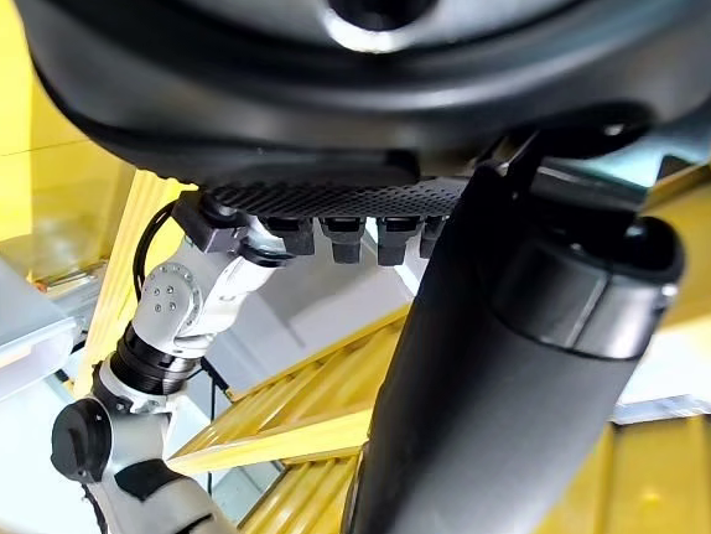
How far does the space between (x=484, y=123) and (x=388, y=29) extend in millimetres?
16

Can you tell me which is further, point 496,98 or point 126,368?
point 126,368

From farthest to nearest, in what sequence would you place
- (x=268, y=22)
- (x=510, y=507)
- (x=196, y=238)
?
1. (x=196, y=238)
2. (x=510, y=507)
3. (x=268, y=22)

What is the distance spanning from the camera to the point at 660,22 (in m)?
0.04

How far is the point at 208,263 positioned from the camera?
26.8cm

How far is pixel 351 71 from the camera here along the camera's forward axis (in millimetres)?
46

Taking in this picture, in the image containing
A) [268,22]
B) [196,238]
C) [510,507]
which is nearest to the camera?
[268,22]

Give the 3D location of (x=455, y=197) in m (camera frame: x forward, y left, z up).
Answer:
(0.084, -0.022, 0.015)

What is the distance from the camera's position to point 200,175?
6.4 centimetres

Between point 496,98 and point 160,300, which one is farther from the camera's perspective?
point 160,300

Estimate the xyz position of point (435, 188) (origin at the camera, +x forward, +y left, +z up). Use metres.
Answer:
(0.081, -0.017, 0.017)

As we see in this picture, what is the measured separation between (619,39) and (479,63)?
14 mm

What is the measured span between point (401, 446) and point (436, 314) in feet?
0.09

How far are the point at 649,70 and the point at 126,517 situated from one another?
1.295 feet

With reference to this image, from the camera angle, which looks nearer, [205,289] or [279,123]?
[279,123]

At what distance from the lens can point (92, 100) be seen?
5.4 cm

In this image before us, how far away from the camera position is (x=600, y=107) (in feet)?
0.15

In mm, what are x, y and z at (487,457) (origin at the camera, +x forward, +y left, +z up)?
(60, -22, -32)

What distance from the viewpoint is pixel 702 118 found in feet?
0.15

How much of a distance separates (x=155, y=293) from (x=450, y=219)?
0.923 ft

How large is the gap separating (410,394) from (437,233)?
9.0cm

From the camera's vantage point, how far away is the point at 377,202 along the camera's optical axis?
8.6cm

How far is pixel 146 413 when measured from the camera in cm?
32.8
